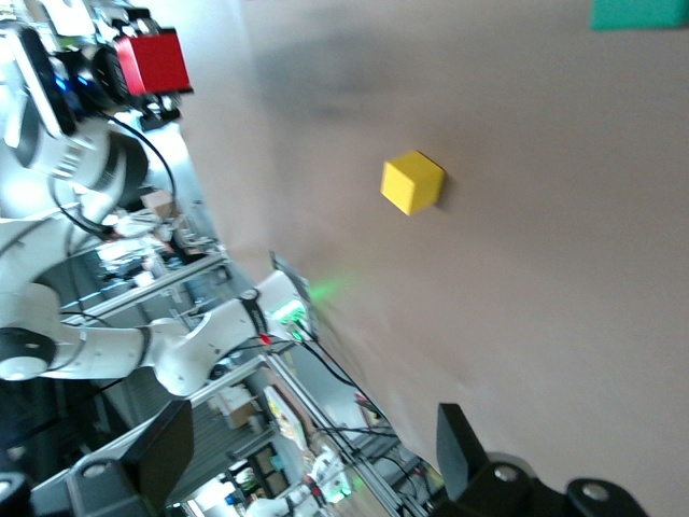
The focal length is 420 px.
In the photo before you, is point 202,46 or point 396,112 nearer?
point 396,112

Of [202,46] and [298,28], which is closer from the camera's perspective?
[298,28]

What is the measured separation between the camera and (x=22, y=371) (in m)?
0.653

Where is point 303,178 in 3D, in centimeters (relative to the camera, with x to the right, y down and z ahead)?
(-8.3, -15.3, 78.1)

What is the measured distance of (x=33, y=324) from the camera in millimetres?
660

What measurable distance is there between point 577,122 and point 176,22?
95.2cm

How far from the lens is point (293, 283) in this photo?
109.8 centimetres

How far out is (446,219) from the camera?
1.683 ft

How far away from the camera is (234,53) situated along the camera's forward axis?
0.783 metres

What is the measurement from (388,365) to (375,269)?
242mm

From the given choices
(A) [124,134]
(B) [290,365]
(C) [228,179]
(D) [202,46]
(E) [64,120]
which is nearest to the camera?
(E) [64,120]

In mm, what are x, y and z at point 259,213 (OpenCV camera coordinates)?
(-224, -119, 1069)

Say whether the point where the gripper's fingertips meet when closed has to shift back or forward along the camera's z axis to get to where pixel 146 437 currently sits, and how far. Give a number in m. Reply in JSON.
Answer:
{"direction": "back", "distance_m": 0.044}

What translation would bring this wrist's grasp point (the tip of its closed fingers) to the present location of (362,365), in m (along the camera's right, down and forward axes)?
(0.046, 0.185, 0.802)

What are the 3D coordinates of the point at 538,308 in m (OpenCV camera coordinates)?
(0.211, 0.053, 0.457)

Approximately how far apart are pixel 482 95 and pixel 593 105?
0.104 metres

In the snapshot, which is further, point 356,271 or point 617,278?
point 356,271

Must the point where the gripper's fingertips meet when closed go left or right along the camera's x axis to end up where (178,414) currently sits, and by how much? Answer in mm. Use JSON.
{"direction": "left", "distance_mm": 44}

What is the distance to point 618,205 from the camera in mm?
338

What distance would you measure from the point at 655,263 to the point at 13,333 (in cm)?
82.5

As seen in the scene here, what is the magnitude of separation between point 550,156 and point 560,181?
0.078ft

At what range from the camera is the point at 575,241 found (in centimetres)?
38.5

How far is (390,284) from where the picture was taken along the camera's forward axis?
0.694m

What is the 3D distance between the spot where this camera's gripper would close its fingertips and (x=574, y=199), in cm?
31.5

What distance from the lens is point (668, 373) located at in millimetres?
368

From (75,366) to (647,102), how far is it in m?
0.891

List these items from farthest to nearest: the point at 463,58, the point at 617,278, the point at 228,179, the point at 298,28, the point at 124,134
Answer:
the point at 228,179
the point at 298,28
the point at 124,134
the point at 463,58
the point at 617,278
